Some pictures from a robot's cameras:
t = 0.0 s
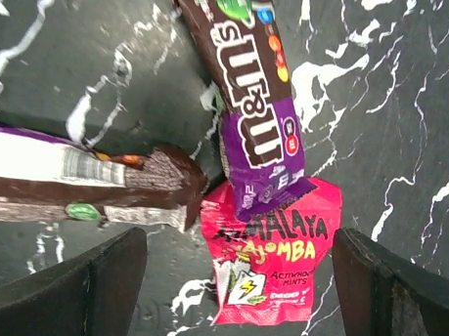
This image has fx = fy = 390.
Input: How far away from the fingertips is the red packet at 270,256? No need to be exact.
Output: 9 centimetres.
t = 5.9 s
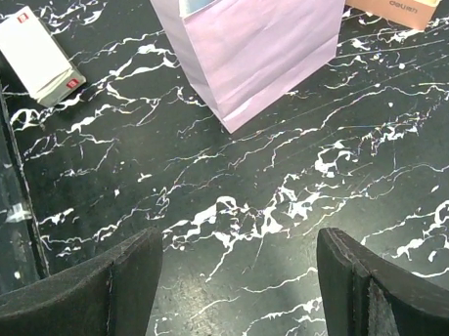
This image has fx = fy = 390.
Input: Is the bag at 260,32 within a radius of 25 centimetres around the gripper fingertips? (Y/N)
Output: Y.
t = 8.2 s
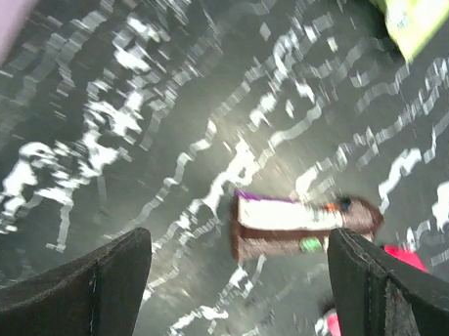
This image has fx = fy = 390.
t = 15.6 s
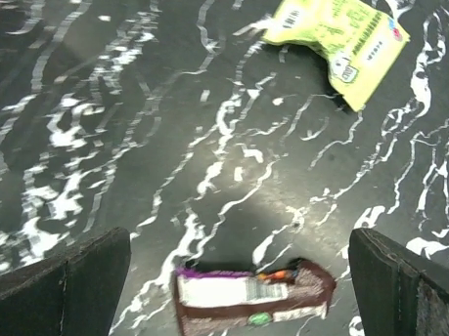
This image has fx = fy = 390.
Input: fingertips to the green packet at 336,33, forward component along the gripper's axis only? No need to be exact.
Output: 20 centimetres.
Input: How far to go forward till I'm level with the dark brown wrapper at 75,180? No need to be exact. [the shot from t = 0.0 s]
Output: 4 centimetres.
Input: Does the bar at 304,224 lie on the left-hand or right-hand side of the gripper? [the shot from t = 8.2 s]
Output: Right.
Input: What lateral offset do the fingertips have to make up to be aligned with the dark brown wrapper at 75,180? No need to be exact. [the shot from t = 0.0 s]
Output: Left 8 centimetres.
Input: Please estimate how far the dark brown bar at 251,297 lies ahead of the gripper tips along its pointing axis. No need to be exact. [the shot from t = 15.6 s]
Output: 4 centimetres.
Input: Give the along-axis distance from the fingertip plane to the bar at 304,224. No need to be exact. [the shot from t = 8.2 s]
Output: 9 centimetres.
